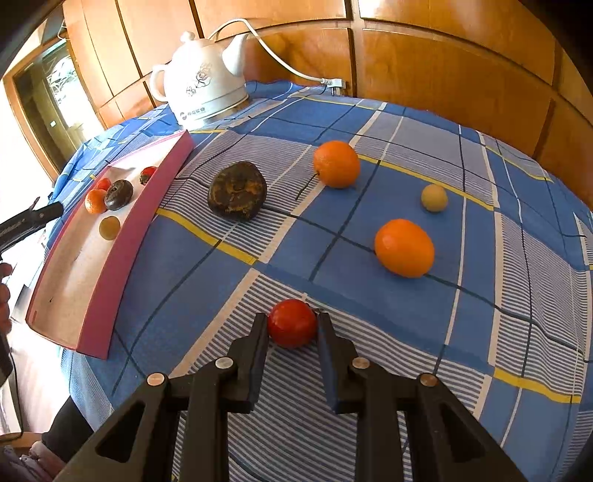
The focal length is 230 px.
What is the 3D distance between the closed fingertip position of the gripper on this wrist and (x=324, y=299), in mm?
23

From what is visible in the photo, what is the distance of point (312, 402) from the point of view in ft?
0.326

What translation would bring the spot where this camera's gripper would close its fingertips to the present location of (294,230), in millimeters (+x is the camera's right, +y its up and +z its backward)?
(1, 57, -38)

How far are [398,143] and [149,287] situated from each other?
0.294m

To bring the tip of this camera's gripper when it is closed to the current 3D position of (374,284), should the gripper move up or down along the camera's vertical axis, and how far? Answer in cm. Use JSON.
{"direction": "up", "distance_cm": 2.0}

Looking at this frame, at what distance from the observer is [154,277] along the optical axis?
15.5 centimetres

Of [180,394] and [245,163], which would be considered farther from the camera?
[245,163]

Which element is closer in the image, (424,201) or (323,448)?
(323,448)

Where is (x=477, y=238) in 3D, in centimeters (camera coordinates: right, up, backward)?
(15.4, 1.6, -14.3)

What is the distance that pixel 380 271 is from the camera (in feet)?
0.460

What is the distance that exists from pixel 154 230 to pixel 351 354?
194 mm

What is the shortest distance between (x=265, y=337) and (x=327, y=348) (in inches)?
1.22

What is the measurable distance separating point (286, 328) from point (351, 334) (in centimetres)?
3.8

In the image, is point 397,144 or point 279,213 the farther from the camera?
point 397,144

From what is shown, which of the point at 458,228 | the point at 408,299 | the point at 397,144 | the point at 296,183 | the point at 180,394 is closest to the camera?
the point at 180,394

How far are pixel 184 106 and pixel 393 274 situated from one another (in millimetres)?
408

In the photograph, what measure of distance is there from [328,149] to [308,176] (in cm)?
3.9

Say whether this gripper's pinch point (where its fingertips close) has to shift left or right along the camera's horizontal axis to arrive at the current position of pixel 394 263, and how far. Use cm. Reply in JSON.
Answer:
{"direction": "right", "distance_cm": 5.9}

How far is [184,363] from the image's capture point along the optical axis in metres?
0.116

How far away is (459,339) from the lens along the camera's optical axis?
106 mm

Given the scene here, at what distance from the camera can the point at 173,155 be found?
0.752ft

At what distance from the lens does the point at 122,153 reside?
0.354 metres

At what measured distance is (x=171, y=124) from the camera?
39.6 cm

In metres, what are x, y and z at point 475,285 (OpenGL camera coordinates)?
(0.131, -0.019, -0.123)

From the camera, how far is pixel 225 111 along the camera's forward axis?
327 mm

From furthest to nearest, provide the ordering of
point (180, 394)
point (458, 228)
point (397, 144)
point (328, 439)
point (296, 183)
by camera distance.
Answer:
1. point (397, 144)
2. point (296, 183)
3. point (458, 228)
4. point (328, 439)
5. point (180, 394)

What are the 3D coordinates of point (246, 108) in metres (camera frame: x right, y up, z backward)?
(-0.083, 0.273, -0.344)
